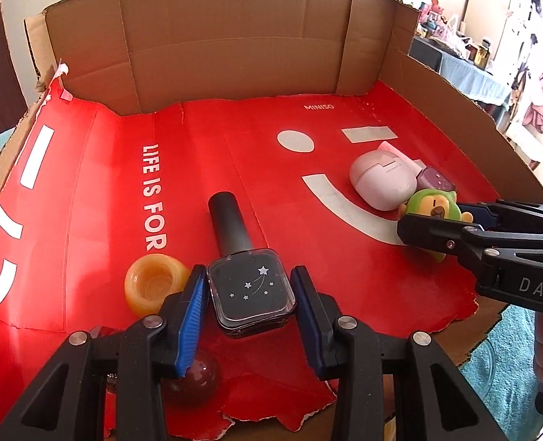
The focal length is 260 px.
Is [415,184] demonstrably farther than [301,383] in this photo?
Yes

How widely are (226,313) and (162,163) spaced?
12.7 centimetres

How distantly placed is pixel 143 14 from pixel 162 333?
0.724 feet

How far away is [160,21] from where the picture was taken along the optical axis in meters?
0.147

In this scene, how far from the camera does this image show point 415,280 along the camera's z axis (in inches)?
5.56

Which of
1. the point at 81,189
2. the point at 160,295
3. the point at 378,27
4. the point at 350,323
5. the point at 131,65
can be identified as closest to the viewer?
the point at 350,323

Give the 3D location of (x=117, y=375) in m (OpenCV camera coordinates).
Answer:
(-0.040, 0.043, 0.051)

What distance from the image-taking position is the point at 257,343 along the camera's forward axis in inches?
4.38

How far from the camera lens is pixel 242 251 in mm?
118

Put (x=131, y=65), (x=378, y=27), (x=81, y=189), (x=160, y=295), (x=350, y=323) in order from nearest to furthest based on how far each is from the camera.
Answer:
1. (x=350, y=323)
2. (x=160, y=295)
3. (x=81, y=189)
4. (x=131, y=65)
5. (x=378, y=27)

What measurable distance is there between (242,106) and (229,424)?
0.799 ft

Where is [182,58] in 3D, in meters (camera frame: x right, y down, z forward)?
(-0.075, -0.142, 0.183)

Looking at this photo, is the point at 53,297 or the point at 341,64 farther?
the point at 341,64

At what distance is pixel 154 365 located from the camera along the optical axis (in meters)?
0.061

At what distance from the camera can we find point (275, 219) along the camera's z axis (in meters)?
0.154

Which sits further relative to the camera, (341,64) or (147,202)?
(341,64)

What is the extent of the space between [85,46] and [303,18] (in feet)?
0.651

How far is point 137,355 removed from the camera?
0.059 meters

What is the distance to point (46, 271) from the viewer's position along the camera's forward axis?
9.3cm

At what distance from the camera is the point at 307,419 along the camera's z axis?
78 millimetres

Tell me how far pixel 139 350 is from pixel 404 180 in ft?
0.589

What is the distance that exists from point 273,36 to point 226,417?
27.3 cm

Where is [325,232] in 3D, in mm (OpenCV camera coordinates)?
(33, 7, 153)
